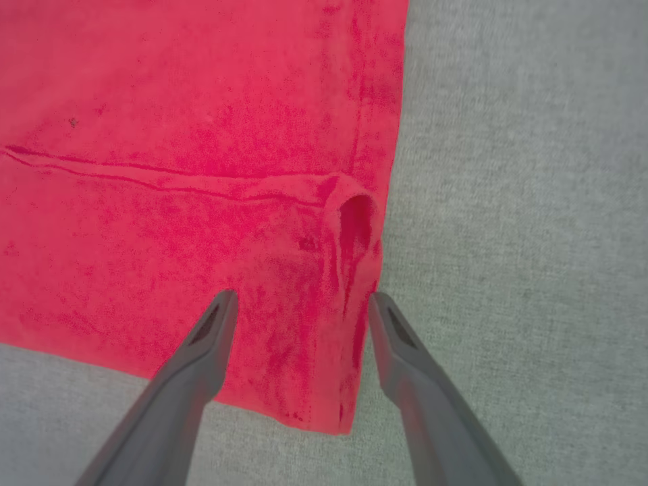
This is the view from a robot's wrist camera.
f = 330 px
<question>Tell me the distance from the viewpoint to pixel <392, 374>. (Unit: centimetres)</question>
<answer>Approximately 8.4 cm</answer>
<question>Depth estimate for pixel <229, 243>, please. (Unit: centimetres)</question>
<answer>Approximately 14.3 cm</answer>
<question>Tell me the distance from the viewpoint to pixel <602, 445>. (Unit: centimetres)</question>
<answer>Approximately 13.6 cm</answer>
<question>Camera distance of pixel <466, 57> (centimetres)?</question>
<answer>Approximately 14.9 cm</answer>
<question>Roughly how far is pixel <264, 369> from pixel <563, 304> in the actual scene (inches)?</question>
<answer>Approximately 4.9 in</answer>
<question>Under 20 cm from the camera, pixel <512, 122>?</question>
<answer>Yep</answer>
